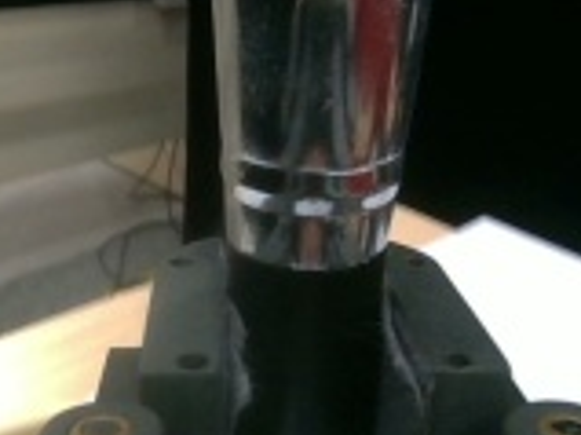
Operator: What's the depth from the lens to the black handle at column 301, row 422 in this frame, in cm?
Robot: 8.5
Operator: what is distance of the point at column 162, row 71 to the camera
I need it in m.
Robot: 1.879
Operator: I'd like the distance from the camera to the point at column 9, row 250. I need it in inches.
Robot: 72.9
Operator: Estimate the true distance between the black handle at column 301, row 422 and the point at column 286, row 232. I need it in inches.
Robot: 0.9
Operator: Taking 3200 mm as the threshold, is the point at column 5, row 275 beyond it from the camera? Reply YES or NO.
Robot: NO.
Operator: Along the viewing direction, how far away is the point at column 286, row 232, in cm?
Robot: 7.3
